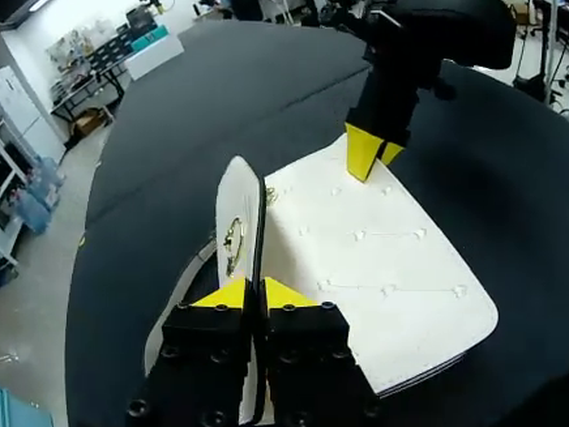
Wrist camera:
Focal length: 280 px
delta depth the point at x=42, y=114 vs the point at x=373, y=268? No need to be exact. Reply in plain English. In this image, the point at x=42, y=114 is behind the point at x=373, y=268 by roughly 2994 millimeters.
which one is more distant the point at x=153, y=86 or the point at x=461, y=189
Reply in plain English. Of the point at x=153, y=86 and the point at x=461, y=189, the one farther from the camera is the point at x=153, y=86.
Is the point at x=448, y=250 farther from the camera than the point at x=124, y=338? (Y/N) N
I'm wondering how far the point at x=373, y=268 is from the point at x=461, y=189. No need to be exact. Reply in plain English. The real-world distance between the point at x=461, y=189 and the point at x=373, y=268 is approximately 150 millimeters.
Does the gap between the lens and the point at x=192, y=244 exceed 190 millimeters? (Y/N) Y
